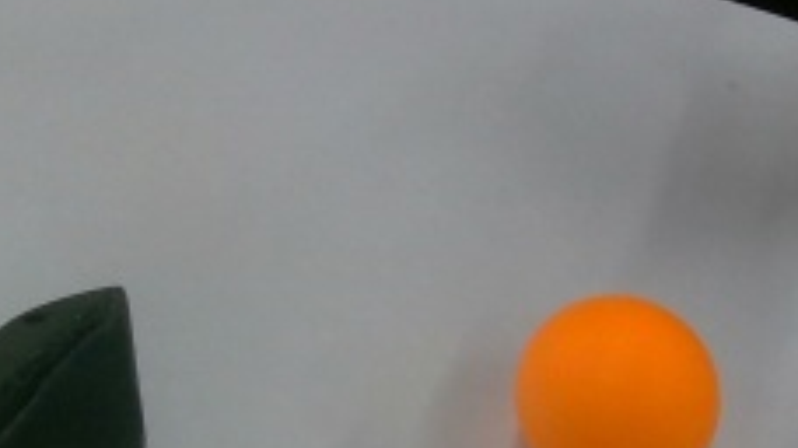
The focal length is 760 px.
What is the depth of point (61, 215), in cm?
20.0
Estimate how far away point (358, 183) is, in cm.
22.6
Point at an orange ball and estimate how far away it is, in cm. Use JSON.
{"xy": [617, 379], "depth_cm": 13.9}
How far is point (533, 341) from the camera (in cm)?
15.2
